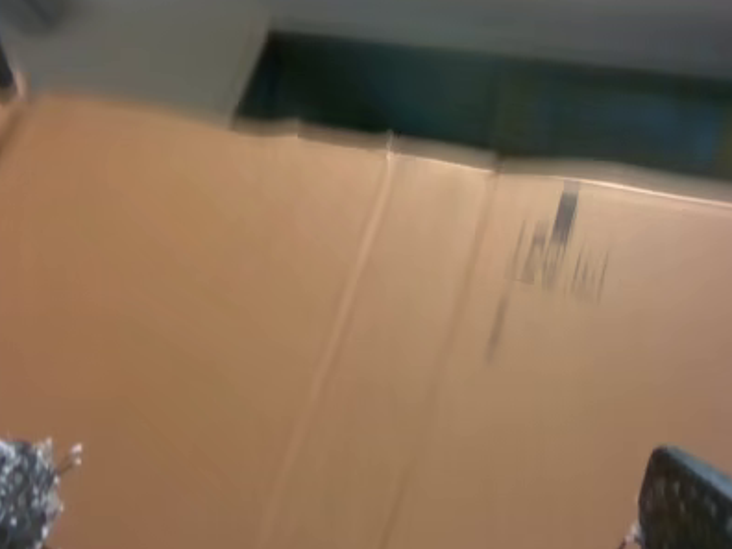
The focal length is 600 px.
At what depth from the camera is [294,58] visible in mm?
3207

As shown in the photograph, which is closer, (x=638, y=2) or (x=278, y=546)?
(x=278, y=546)

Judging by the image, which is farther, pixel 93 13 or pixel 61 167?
pixel 93 13

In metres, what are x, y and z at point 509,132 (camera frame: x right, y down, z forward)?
(0.657, -0.656, 2.754)

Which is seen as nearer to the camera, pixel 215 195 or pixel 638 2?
pixel 215 195

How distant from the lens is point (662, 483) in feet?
0.300

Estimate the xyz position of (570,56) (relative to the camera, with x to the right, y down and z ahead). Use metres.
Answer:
(0.931, -0.997, 2.718)

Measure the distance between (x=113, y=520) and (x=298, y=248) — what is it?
412 mm

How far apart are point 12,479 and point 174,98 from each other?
350.6cm

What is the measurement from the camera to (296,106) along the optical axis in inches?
122.45

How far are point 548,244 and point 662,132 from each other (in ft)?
7.210

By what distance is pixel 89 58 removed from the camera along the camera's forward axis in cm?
356.0

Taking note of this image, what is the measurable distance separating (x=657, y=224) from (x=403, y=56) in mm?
2555

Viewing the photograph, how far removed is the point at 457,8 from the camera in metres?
2.699

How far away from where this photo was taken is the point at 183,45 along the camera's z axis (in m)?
3.367

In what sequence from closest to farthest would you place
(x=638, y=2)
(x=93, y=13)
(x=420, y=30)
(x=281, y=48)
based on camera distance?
(x=638, y=2) < (x=420, y=30) < (x=281, y=48) < (x=93, y=13)

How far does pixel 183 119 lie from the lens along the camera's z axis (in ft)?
3.087

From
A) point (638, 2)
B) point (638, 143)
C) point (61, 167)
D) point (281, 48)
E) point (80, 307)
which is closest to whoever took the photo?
point (80, 307)

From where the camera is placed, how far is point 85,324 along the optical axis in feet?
2.796

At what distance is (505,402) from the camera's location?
2.234 ft

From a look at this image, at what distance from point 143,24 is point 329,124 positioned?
1.449m

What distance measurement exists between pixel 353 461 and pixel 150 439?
0.272 metres

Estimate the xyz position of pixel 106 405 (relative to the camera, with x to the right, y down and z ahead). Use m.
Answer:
(-0.349, 0.176, 0.801)
